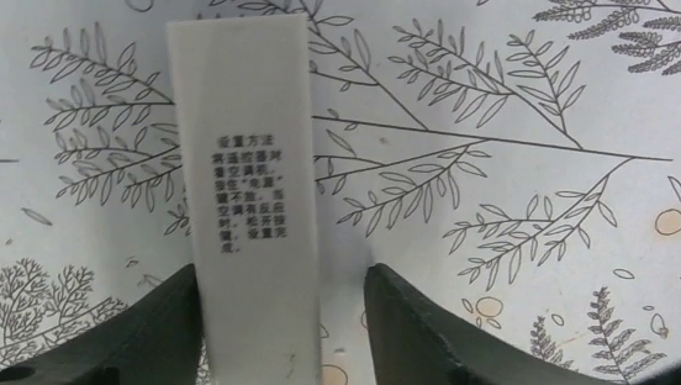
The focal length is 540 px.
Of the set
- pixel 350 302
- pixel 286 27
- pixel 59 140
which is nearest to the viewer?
pixel 286 27

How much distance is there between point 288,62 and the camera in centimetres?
11.1

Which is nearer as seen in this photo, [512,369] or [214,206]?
[512,369]

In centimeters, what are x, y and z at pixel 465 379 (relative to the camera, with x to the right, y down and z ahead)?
(1.7, 2.5, 7.3)

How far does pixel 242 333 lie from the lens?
0.416ft

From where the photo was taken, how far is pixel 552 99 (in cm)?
14.7

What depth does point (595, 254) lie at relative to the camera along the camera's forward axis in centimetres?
16.2

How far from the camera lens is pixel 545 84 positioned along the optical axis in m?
0.146

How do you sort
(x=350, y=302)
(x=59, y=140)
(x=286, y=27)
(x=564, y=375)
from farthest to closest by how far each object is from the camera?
(x=350, y=302)
(x=59, y=140)
(x=286, y=27)
(x=564, y=375)

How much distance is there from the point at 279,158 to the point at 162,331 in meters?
0.043

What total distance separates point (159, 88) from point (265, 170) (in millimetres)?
40

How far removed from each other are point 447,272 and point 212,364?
0.071 meters

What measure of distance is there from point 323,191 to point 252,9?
1.98 inches

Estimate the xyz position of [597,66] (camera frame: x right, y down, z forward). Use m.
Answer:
(0.066, -0.033, 0.146)

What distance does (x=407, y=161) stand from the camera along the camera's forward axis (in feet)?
0.480

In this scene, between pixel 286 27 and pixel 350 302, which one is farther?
pixel 350 302

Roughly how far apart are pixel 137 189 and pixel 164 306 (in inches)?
1.77

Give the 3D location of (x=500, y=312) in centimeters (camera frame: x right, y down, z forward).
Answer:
(4.7, 3.6, 16.3)

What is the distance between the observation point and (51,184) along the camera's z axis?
135 millimetres

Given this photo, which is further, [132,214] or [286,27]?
[132,214]

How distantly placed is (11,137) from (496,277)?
139mm

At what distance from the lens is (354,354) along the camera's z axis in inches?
6.34

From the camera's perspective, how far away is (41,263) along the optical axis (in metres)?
0.141
